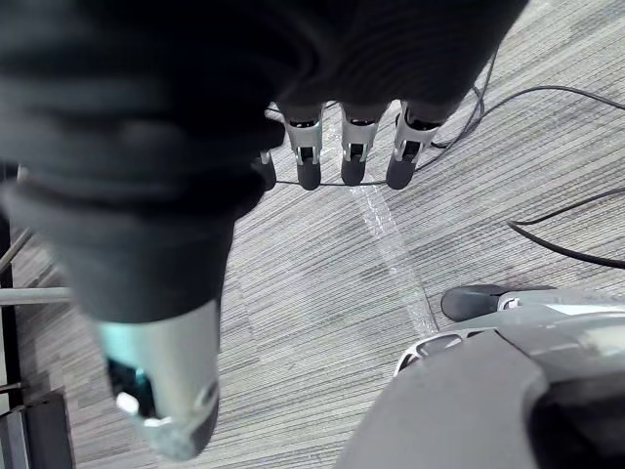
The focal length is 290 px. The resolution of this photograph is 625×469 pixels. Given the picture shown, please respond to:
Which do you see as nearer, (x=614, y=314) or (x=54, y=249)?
(x=54, y=249)

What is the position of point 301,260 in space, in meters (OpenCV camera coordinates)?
(-0.008, 0.033, 0.683)

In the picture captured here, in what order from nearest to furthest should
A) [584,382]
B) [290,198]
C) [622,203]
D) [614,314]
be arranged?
[584,382] → [614,314] → [622,203] → [290,198]

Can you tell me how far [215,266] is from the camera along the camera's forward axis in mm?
62

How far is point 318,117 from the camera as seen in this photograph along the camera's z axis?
138 millimetres

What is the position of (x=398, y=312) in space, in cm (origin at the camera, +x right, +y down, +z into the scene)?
(18.7, 13.1, 58.4)

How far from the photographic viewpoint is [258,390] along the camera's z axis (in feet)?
2.357

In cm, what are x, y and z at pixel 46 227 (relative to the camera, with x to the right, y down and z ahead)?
(-4.3, -0.3, 4.8)

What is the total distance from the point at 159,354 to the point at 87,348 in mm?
1251

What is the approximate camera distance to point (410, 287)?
57.7cm

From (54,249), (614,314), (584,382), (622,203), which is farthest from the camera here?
(622,203)

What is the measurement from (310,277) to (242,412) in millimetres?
386

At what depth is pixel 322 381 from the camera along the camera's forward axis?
0.648m

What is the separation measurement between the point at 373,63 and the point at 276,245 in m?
0.652

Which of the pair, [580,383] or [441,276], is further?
[441,276]

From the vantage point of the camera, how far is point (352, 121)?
0.138m

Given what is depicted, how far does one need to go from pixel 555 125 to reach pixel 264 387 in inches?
30.82

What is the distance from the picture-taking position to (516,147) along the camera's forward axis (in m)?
0.512

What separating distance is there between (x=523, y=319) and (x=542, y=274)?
14.28 inches

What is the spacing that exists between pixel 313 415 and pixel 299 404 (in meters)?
0.040

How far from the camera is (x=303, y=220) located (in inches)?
26.99

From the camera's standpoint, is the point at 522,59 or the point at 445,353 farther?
the point at 522,59

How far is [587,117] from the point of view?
0.473 metres
